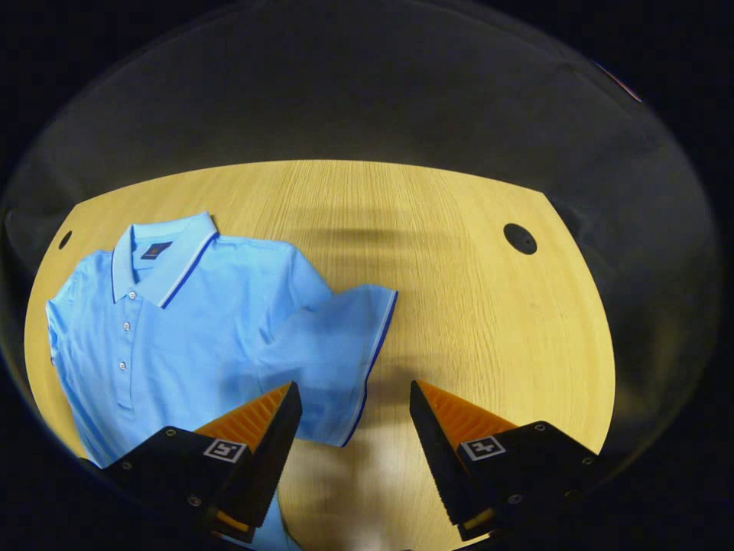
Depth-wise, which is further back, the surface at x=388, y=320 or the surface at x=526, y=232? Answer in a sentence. Of the surface at x=388, y=320 and the surface at x=526, y=232, the one sitting further away is the surface at x=526, y=232.
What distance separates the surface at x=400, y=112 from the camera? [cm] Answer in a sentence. Looking through the camera, the surface at x=400, y=112 is about 22.5 centimetres away.
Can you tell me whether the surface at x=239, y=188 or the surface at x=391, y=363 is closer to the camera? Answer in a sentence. In the comparison between the surface at x=239, y=188 and the surface at x=391, y=363, the closer to the camera is the surface at x=391, y=363.
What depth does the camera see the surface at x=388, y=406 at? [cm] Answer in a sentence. Seen from the camera, the surface at x=388, y=406 lies at a depth of 15.4 centimetres.
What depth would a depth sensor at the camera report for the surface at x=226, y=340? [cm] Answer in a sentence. Seen from the camera, the surface at x=226, y=340 lies at a depth of 15.5 centimetres.
